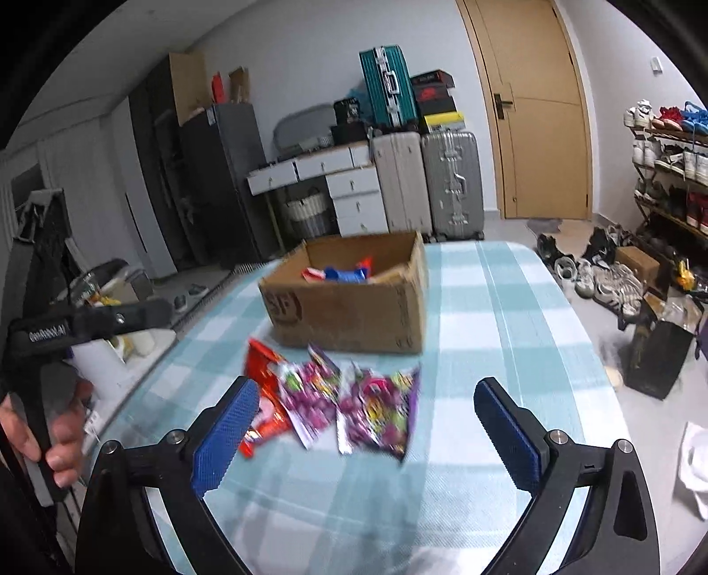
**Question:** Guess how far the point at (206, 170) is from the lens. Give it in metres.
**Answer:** 1.80 m.

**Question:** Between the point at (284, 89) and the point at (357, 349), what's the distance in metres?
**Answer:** 2.50 m.

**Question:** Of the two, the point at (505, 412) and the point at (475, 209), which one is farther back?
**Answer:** The point at (475, 209).

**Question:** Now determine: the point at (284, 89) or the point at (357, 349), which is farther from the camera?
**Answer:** The point at (284, 89).

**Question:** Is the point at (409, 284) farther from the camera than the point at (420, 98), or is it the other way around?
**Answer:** The point at (420, 98).

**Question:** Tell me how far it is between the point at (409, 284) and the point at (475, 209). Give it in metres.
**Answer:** 1.62 m.

